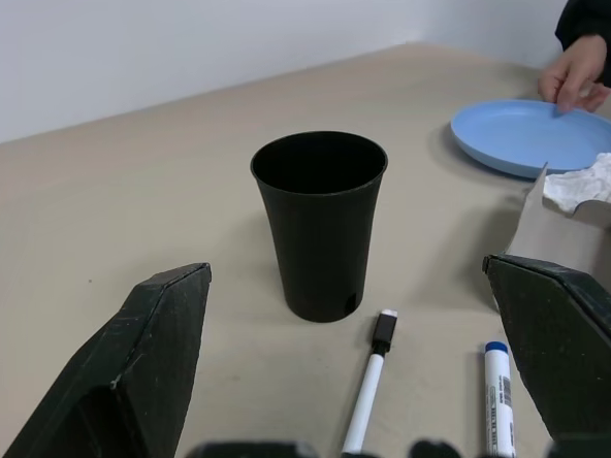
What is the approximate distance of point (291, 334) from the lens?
0.866 ft

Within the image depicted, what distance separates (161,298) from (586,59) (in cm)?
64.5

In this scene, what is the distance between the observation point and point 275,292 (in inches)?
11.51

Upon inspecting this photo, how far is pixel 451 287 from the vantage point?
0.290 m

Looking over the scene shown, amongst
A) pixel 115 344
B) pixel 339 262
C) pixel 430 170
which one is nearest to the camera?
pixel 115 344

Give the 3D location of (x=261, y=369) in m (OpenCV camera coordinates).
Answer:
(-0.026, 0.085, 0.244)

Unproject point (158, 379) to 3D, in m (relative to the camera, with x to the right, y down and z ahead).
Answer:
(-0.025, 0.026, 0.070)

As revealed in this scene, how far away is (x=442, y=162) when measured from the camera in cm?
42.6

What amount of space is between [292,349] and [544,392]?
18.9 centimetres

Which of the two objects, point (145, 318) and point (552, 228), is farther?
point (552, 228)

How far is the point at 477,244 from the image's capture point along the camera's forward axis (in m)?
0.322

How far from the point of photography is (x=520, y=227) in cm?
30.5

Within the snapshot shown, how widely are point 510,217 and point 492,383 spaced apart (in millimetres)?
172

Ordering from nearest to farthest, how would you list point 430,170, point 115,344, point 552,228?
point 115,344, point 552,228, point 430,170

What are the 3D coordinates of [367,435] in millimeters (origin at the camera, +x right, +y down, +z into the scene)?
(33, 109, 213)

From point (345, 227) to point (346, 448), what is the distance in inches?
4.43

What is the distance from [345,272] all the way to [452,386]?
8.9 centimetres

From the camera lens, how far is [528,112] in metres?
0.516

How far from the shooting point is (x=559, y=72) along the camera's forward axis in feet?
1.767

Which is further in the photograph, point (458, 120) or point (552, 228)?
point (458, 120)

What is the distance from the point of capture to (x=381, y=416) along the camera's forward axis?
22.1 cm

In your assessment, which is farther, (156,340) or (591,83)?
(591,83)
